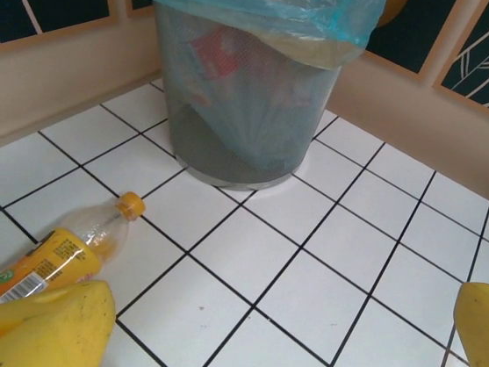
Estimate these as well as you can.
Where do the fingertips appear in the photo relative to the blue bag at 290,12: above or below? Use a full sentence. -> The fingertips appear below the blue bag at 290,12 in the photo.
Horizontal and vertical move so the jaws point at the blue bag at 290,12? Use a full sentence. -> The gripper is lined up with the blue bag at 290,12 once it moves 6 millimeters right and 64 millimeters up.
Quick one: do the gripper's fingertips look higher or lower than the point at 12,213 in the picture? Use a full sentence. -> The gripper's fingertips are lower in the picture.
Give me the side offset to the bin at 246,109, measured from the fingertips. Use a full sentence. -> The arm's lateral step to align the jaws with the bin at 246,109 is 39 millimeters left.
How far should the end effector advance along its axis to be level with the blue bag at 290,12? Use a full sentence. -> Only counting the approach direction, the blue bag at 290,12 is forward of the fingertip plane by 235 millimeters.
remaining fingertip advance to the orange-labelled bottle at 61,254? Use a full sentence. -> The approach depth from the fingertips to the orange-labelled bottle at 61,254 is about 184 millimeters.
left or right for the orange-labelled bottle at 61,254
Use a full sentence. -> With respect to the fingers, the orange-labelled bottle at 61,254 is located on the left.
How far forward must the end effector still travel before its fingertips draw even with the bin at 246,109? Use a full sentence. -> The forward offset of the bin at 246,109 from the gripper's fingertips along the tool axis is 304 millimeters.
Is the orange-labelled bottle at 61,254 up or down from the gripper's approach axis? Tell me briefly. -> Move the gripper down.
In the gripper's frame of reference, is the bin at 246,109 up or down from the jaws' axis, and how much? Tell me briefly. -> It's 35 millimeters down in the gripper's frame.
